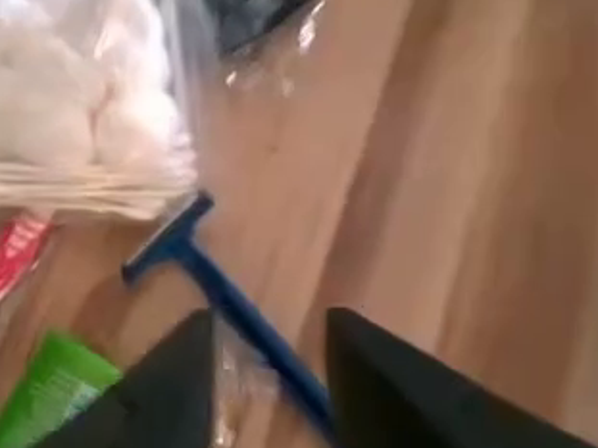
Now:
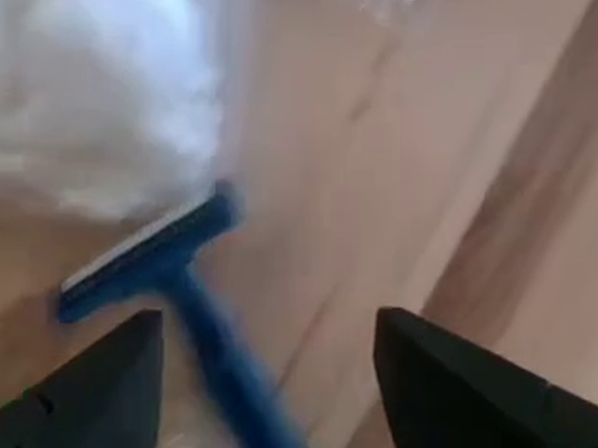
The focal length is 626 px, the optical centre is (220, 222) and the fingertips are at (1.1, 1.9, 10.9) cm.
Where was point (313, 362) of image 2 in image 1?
[273, 287]
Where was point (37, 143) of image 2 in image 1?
[108, 182]
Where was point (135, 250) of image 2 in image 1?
[161, 236]
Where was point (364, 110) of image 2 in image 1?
[274, 151]
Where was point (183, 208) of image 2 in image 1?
[185, 207]
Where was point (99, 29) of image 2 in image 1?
[131, 116]
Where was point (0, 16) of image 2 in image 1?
[88, 119]
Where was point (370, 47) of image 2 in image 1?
[270, 116]
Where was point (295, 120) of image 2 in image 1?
[237, 156]
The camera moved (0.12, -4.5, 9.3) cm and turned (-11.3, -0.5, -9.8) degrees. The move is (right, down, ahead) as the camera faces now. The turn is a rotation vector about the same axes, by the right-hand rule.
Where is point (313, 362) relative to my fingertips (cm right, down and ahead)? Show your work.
Match in image 1: (273, 287)
Lens distortion: small
Corrected for the turn = (273, 287) rotated by (11.3, 0.5, 9.8) degrees = (277, 172)
Parallax in y = 172 - 362 = -190 px
Pixels from centre = 172 - 222 = -50 px
Depth = (focal length * move down - pixels from centre * move ahead) / parallax = (626 * (-4.5) - (-50) * 9.3) / (-190) = (-2817 - (-465)) / (-190) = -2352 / (-190) = 12.4 cm
Right of the camera = (x - centre x) * depth / focal length = (313 - 220) * 12.4 / 626 = 1.8 cm
Down from the camera = (y - centre y) * depth / focal length = (362 - 222) * 12.4 / 626 = 2.8 cm
Offset = (right, down, depth) - fingertips = (1.8, 2.8, 12.4) - (1.1, 1.9, 10.9) = (0.7, 0.9, 1.5) cm
Is that point where the fingertips would close? maybe
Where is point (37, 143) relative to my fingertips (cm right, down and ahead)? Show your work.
Match in image 1: (108, 182)
Lens distortion: small
Corrected for the turn = (108, 182) rotated by (11.3, 0.5, 9.8) degrees = (129, 37)
Parallax in y = 37 - 143 = -106 px
Pixels from centre = 37 - 222 = -185 px
Depth = (focal length * move down - pixels from centre * move ahead) / parallax = (626 * (-4.5) - (-185) * 9.3) / (-106) = (-2817 - (-1720.5)) / (-106) = -1096.5 / (-106) = 10.3 cm
Right of the camera = (x - centre x) * depth / focal length = (37 - 220) * 10.3 / 626 = -3.0 cm
Down from the camera = (y - centre y) * depth / focal length = (143 - 222) * 10.3 / 626 = -1.3 cm
Offset = (right, down, depth) - fingertips = (-3.0, -1.3, 10.3) - (1.1, 1.9, 10.9) = (-4.1, -3.2, -0.6) cm
Is that point where the fingertips would close? no
